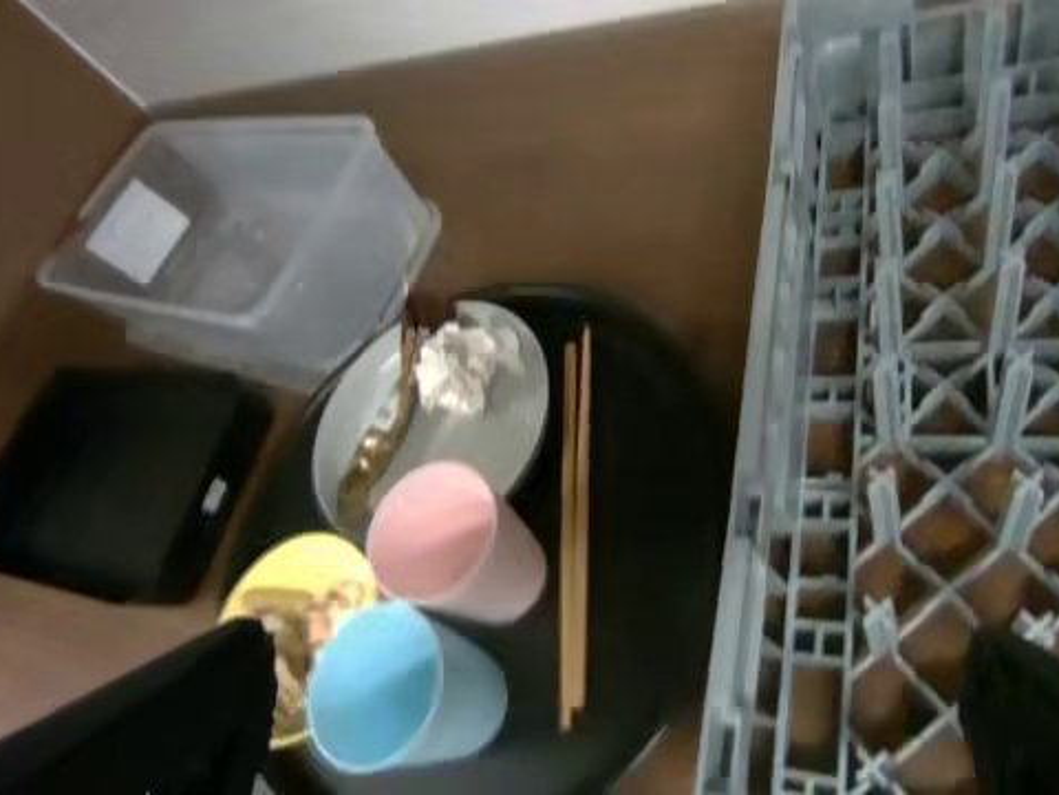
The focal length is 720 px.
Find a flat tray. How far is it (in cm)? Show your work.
Location: (93, 478)
Edges: (63, 588), (161, 370)
Apparent size = sqrt((161 - 63)^2 + (588 - 370)^2) = 239 px
True size: about 19.7 cm
Depth = focal length * true size / apparent size = 720 * 19.7 / 239 = 59.3 cm
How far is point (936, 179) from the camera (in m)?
0.438
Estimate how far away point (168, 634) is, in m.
0.520
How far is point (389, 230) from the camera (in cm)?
57.3
